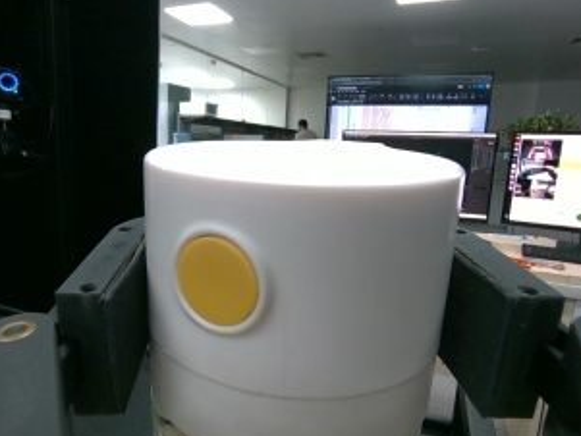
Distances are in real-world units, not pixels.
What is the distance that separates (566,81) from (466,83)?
2196 mm

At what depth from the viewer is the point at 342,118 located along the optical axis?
4.343 metres

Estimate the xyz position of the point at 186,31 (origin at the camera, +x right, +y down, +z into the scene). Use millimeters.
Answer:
(-1177, -2101, 4609)

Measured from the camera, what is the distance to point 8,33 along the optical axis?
1135mm

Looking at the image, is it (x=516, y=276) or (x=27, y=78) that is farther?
(x=27, y=78)

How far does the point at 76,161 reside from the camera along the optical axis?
1283 millimetres

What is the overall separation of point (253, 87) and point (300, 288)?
5.748m

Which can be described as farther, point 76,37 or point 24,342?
point 76,37

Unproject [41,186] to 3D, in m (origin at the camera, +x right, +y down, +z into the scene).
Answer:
(-0.778, -0.100, 1.232)

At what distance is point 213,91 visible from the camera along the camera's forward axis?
516.6cm

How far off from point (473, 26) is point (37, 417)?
15.806 ft

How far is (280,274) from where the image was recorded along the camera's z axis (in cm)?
6.1

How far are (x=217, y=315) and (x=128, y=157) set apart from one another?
1.433 metres

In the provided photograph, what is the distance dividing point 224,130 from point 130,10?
13.420 feet

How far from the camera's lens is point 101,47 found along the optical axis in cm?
126.6

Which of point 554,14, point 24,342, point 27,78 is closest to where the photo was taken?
point 24,342

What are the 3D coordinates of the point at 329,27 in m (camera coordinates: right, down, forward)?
(0.388, -1.968, 4.390)

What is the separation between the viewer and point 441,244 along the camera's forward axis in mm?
71

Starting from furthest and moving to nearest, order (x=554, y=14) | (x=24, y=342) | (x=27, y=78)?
(x=554, y=14) → (x=27, y=78) → (x=24, y=342)

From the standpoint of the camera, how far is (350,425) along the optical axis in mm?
67

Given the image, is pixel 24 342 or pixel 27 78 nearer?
pixel 24 342

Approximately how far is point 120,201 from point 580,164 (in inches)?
64.81

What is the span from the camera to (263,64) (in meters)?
5.421
